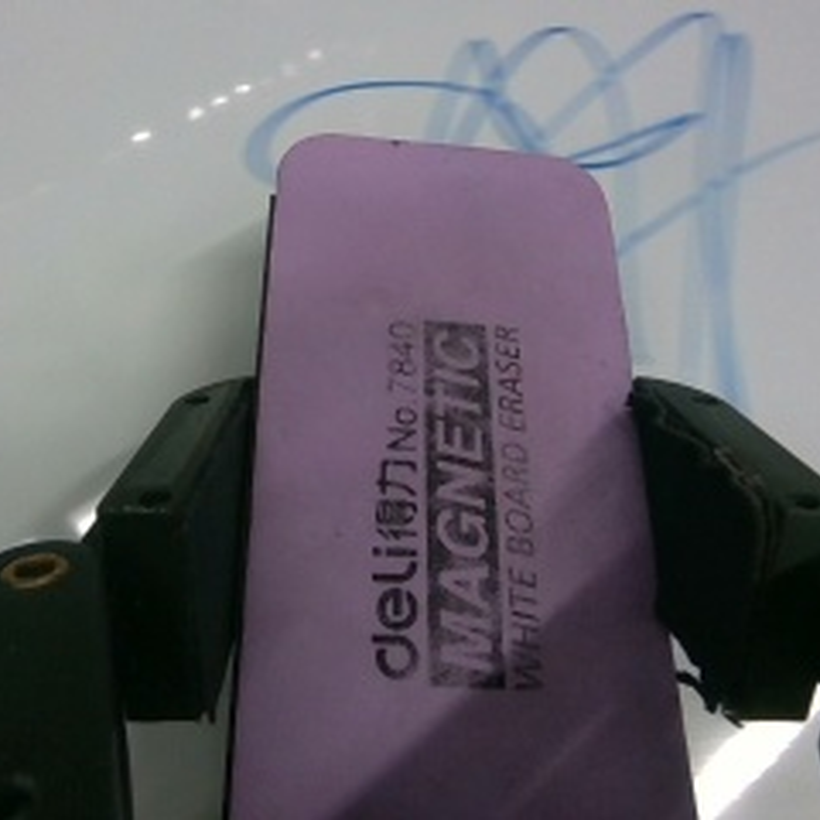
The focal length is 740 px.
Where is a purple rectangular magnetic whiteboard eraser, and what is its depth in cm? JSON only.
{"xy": [456, 667], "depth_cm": 7.6}
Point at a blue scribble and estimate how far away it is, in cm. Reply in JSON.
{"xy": [476, 117], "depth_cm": 15.5}
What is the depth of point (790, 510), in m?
0.064
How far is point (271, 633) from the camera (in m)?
0.075
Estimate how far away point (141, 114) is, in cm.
14.8
